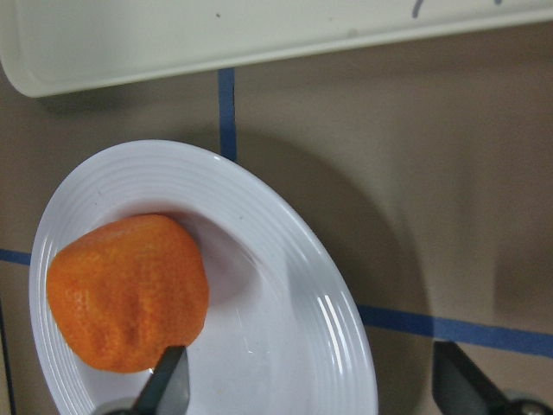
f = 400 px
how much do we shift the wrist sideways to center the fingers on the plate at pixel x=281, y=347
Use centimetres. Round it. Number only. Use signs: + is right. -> -1
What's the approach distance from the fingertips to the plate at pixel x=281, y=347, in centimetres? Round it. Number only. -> 4
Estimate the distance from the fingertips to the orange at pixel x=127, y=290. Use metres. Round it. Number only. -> 0.08
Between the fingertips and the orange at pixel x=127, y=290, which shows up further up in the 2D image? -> the orange at pixel x=127, y=290
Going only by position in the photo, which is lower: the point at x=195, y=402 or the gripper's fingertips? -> the point at x=195, y=402
